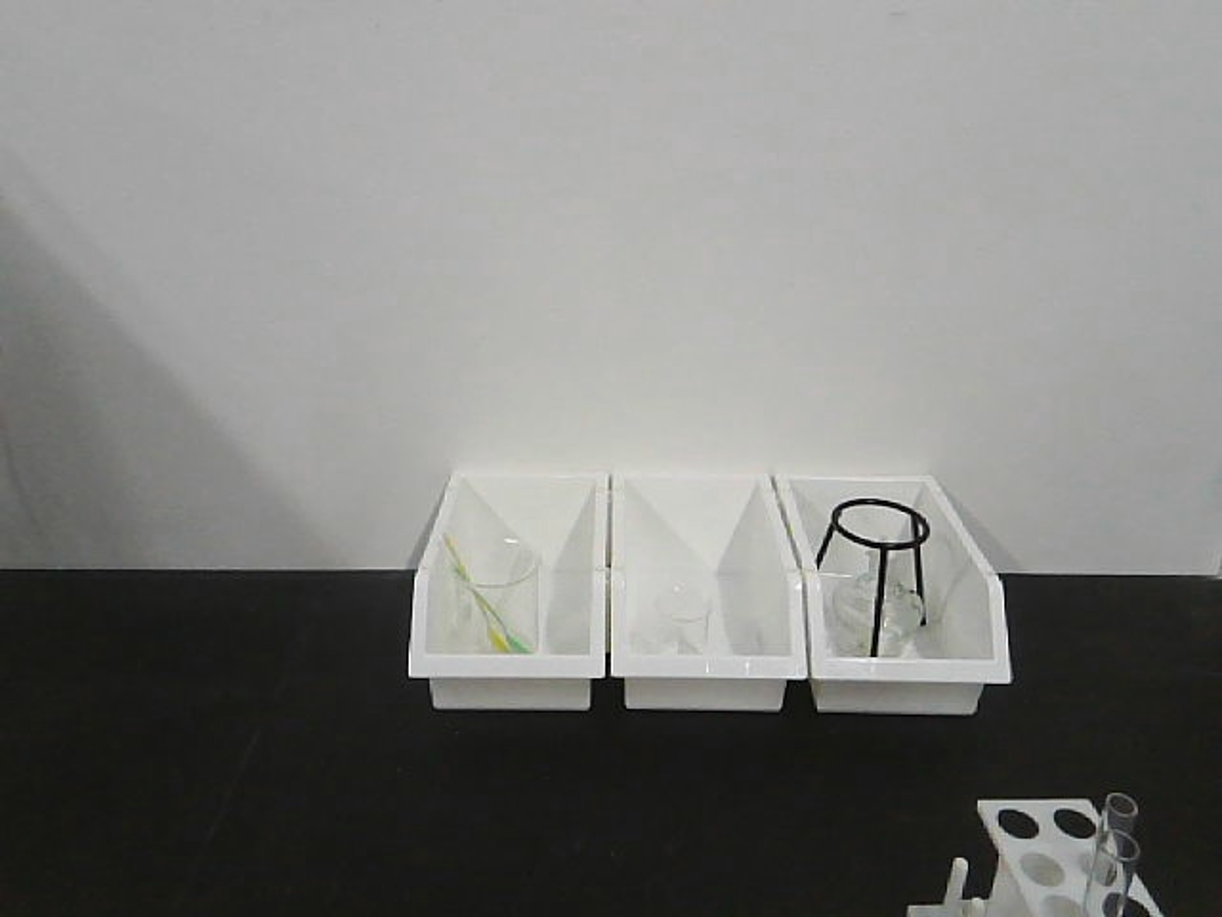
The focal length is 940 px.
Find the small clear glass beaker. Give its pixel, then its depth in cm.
(680, 621), 86.6 cm
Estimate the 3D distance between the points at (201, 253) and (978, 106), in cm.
68.5
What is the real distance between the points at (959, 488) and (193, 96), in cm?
78.4
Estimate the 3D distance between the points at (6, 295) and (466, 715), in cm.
56.1
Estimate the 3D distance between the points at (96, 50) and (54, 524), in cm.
45.8
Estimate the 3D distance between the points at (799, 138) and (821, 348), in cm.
18.8
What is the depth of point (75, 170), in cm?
80.7
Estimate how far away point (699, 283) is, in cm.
84.4
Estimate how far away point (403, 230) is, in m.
0.824
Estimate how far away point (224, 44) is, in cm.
76.9
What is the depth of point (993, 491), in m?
0.935
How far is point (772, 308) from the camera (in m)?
0.850
